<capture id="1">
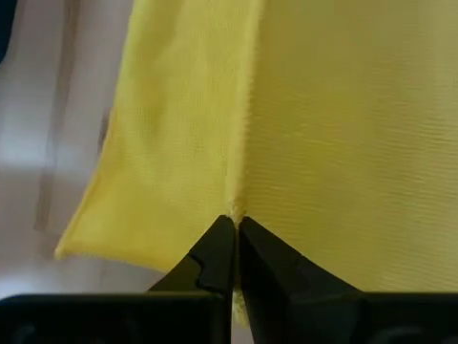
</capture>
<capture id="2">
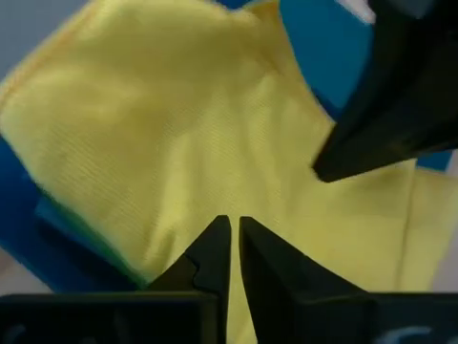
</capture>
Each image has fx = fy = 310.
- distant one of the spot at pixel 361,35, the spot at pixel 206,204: The spot at pixel 361,35
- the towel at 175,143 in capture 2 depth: 16.0 cm
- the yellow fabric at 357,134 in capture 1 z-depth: 14.8 cm
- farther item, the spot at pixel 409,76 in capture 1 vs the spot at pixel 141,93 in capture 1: The spot at pixel 141,93 in capture 1
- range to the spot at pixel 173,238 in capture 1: 17.0 cm
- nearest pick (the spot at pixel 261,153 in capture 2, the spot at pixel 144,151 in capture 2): The spot at pixel 144,151 in capture 2
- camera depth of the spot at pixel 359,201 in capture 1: 14.4 cm
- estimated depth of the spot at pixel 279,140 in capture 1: 15.2 cm
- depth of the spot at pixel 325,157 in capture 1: 14.9 cm
